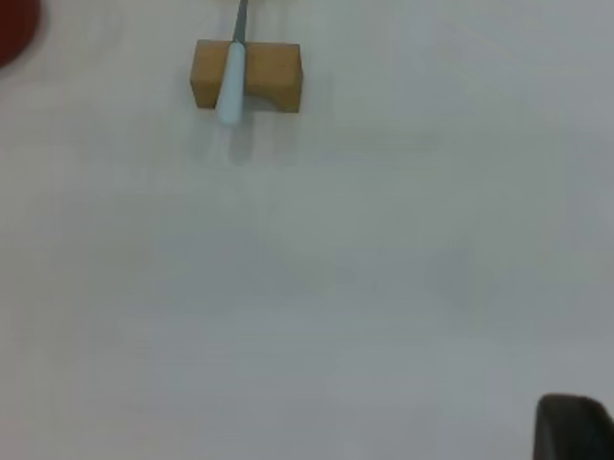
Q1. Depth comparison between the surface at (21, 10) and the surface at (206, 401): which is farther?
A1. the surface at (21, 10)

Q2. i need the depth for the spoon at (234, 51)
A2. about 53.9 centimetres

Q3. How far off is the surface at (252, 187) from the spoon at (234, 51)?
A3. about 7.9 centimetres

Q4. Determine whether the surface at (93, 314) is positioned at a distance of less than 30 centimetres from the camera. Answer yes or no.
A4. no

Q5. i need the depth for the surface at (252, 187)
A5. about 52.9 centimetres

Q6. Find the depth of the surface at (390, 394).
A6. about 47.1 centimetres

